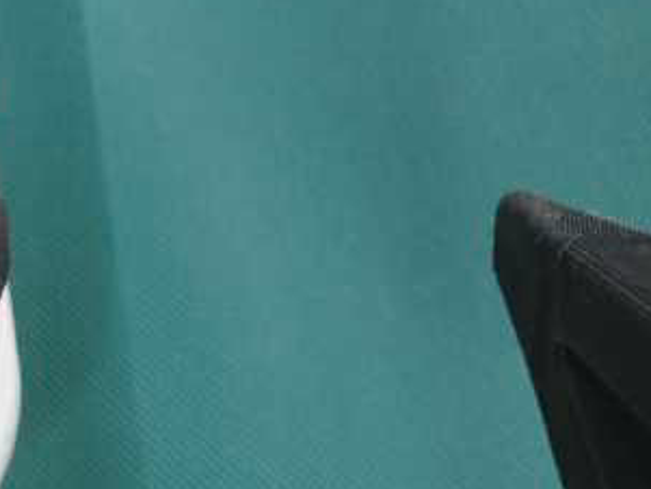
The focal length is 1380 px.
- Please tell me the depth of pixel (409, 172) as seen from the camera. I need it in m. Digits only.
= 0.258
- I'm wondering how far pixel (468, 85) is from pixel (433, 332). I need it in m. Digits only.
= 0.047
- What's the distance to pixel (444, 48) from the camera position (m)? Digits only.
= 0.261
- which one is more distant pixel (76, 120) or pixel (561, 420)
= pixel (76, 120)
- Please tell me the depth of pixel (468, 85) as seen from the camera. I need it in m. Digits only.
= 0.260
